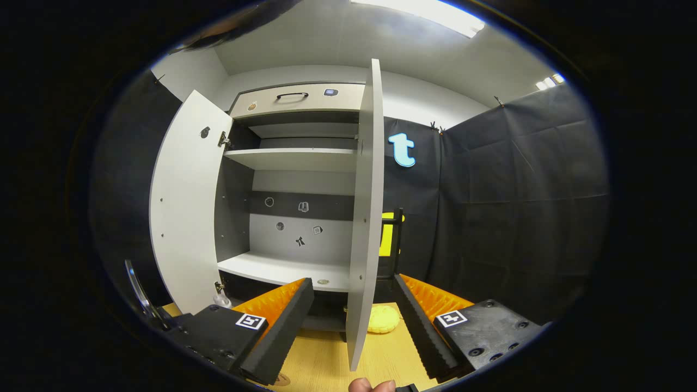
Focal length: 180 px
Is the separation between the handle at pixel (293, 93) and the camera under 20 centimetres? Nope.
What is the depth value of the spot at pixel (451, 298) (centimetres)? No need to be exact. 8 centimetres.
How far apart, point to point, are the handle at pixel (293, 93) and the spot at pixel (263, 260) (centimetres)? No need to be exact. 73 centimetres.
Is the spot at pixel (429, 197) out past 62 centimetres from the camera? Yep.
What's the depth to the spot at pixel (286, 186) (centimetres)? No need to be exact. 76 centimetres.
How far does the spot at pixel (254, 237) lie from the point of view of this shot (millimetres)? 735 millimetres.
